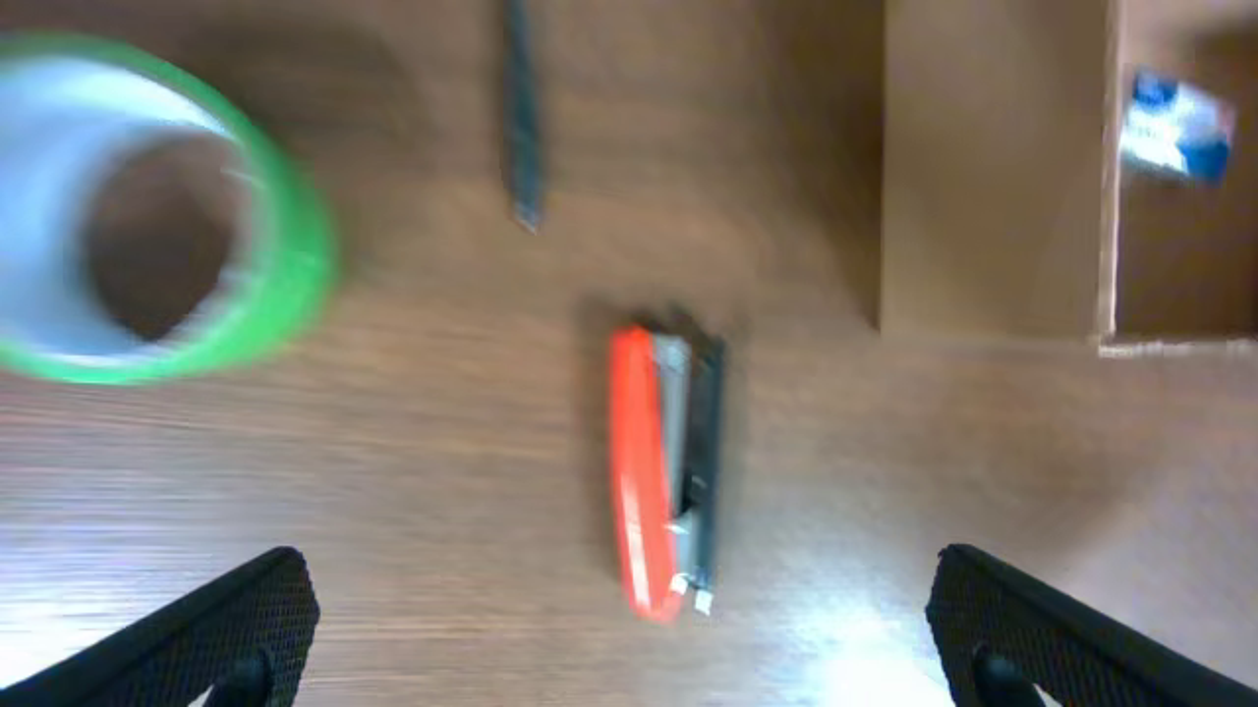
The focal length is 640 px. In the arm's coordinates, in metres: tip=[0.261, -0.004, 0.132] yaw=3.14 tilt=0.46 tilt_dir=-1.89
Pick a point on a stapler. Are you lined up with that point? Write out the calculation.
Stapler: at (665, 356)
Where the gripper would land: (567, 435)
Offset right in the image ≈ 0.035 m
Offset up in the image ≈ 0.030 m
Image right, in the arm's axes = (cos(yaw), sin(yaw)) = (cos(3.14), sin(3.14)) = (-1.000, 0.002)
Image up, in the arm's axes = (-sin(yaw), cos(yaw)) = (-0.002, -1.000)
Move = offset right · image right + offset up · image up = 0.035 · (-1.000, 0.002) + 0.030 · (-0.002, -1.000) = (-0.035, -0.030) m
New position = tip + move = (0.261, -0.004) + (-0.035, -0.030) = (0.226, -0.034) m
Length of the move = √((-0.035)² + (-0.030)²) = 0.046 m
Lined up (within 0.02 m)? 0.046 ≥ 0.02, so no
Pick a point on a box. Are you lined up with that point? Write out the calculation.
Box: at (1054, 246)
Where the gripper would land: (567, 435)
Offset right in the image ≈ 0.131 m
Offset up in the image ≈ 0.063 m
Image right, in the arm's axes = (cos(yaw), sin(yaw)) = (cos(3.14), sin(3.14)) = (-1.000, 0.002)
Image up, in the arm's axes = (-sin(yaw), cos(yaw)) = (-0.002, -1.000)
Move = offset right · image right + offset up · image up = 0.131 · (-1.000, 0.002) + 0.063 · (-0.002, -1.000) = (-0.131, -0.063) m
New position = tip + move = (0.261, -0.004) + (-0.131, -0.063) = (0.130, -0.067) m
Length of the move = √((-0.131)² + (-0.063)²) = 0.145 m
Lined up (within 0.02 m)? 0.145 ≥ 0.02, so no
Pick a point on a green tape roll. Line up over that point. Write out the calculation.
Green tape roll: at (99, 99)
Where the gripper would land: (567, 435)
Offset right in the image ≈ -0.135 m
Offset up in the image ≈ 0.104 m
Image right, in the arm's axes = (cos(yaw), sin(yaw)) = (cos(3.14), sin(3.14)) = (-1.000, 0.002)
Image up, in the arm's axes = (-sin(yaw), cos(yaw)) = (-0.002, -1.000)
Move = offset right · image right + offset up · image up = -0.135 · (-1.000, 0.002) + 0.104 · (-0.002, -1.000) = (0.135, -0.104) m
New position = tip + move = (0.261, -0.004) + (0.135, -0.104) = (0.396, -0.108) m
Length of the move = √(0.135² + (-0.104)²) = 0.170 m
Lined up already (within 0.02 m)? 0.170 ≥ 0.02, so no
